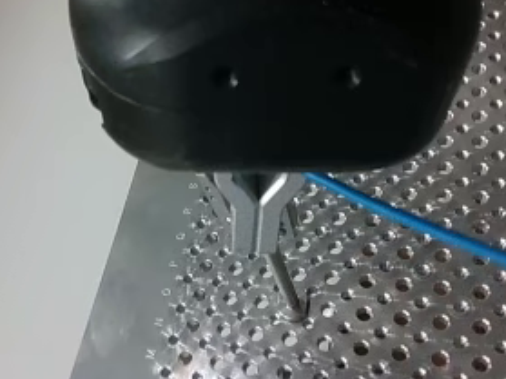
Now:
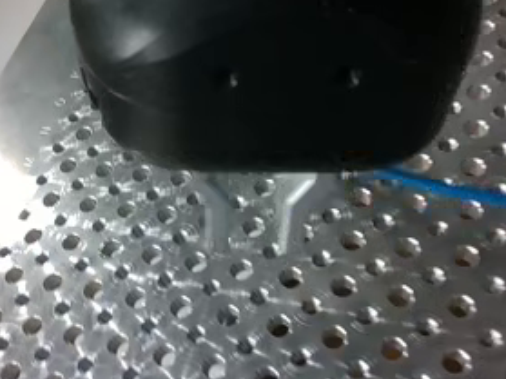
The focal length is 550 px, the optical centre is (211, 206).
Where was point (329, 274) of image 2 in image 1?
out of view
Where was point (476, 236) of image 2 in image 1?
out of view
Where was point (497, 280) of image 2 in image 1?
out of view
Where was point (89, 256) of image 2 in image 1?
out of view
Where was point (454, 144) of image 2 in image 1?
out of view
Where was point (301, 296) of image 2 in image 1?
out of view
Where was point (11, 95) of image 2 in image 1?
[122, 285]
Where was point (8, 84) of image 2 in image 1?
[116, 274]
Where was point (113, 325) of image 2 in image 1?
out of view
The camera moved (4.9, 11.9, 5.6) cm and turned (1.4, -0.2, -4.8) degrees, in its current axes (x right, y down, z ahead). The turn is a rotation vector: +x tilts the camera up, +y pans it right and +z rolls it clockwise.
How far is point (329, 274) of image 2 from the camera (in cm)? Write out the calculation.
Same point in image 1: out of view, so can't triangulate
Depth by eye ≈ 21.2 cm
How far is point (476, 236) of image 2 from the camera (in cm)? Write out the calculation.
Same point in image 1: out of view, so can't triangulate
Depth by eye ≈ 20.7 cm
